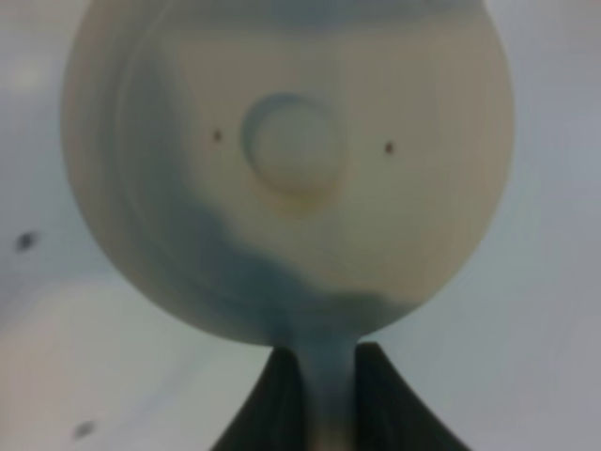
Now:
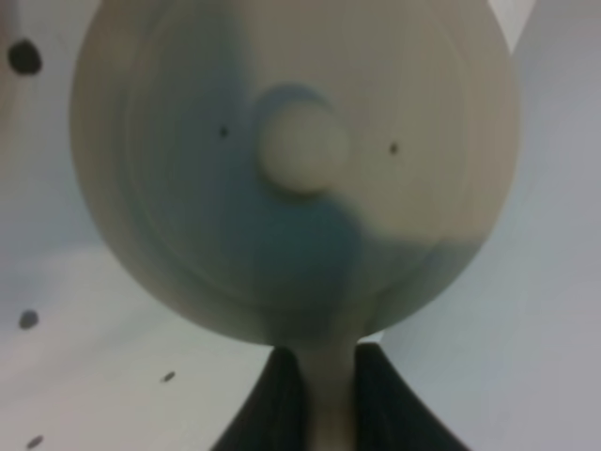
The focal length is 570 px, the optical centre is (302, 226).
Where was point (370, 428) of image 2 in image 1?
on the gripper
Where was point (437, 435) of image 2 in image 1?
on the gripper
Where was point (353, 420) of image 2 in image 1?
on the gripper
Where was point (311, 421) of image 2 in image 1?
on the gripper
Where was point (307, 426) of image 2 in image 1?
on the gripper
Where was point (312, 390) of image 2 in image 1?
on the gripper
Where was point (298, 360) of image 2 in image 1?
on the gripper
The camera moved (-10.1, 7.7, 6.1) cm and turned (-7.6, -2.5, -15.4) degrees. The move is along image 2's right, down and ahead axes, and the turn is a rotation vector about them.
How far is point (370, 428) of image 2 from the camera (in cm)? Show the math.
Same point in image 1: it moves with the camera, so can't triangulate
Depth by eye ≈ 9.2 cm
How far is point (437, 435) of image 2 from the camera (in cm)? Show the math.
Same point in image 1: it moves with the camera, so can't triangulate
Depth by eye ≈ 8.2 cm
